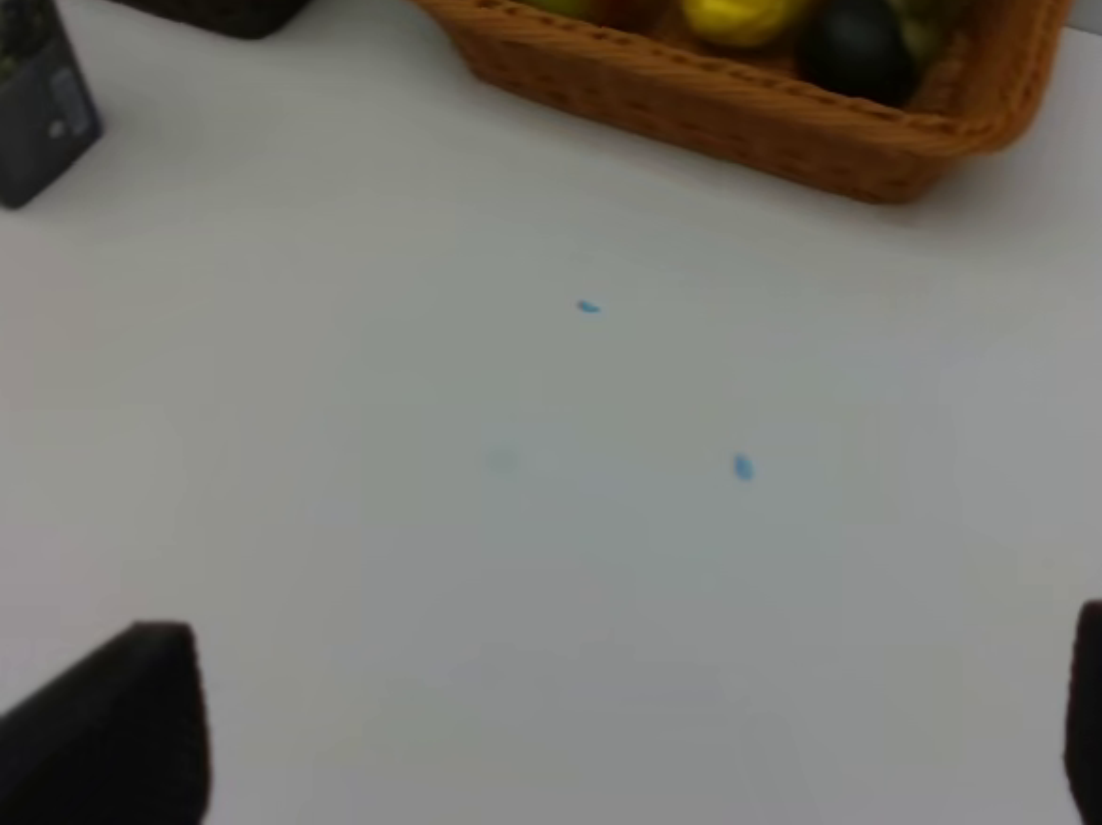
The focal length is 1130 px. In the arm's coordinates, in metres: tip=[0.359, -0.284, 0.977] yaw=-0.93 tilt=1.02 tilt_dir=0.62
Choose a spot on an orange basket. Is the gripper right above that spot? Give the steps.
Orange basket: pixel (715, 102)
Spot straight below the gripper: below the picture
Error right in the picture ≈ 0.053 m
Error up in the picture ≈ 0.344 m
Picture right, in the arm's axes = (cos(yaw), sin(yaw)) = (cos(-0.93), sin(-0.93)) = (0.598, -0.802)
Picture up, in the arm's axes = (-sin(yaw), cos(yaw)) = (0.802, 0.598)
Move = error right * picture right + error up * picture up = 0.053 * (0.598, -0.802) + 0.344 * (0.802, 0.598) = (0.308, 0.163) m
Goal = tip + move = (0.359, -0.284) + (0.308, 0.163) = (0.667, -0.121) m
Distance to move = sqrt(0.308^2 + 0.163^2) = 0.348 m
Lined up (within 0.02 m)? 0.348 >= 0.02, so no
